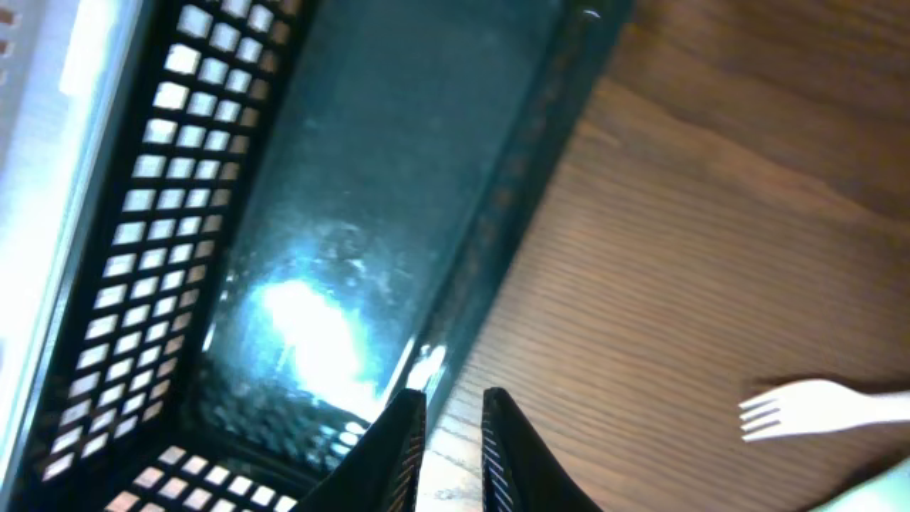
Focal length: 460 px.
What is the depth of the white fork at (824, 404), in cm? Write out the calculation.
True size ≈ 2.6 cm
Edge pixels: (822, 379), (828, 432)
Apparent size = sqrt((828 - 822)^2 + (432 - 379)^2) = 53 px
Distance from the camera = focal length * true size / apparent size = 460 * 2.6 / 53 = 22.6 cm
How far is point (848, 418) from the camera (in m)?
0.212
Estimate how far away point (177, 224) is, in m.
0.183
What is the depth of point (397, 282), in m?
0.224
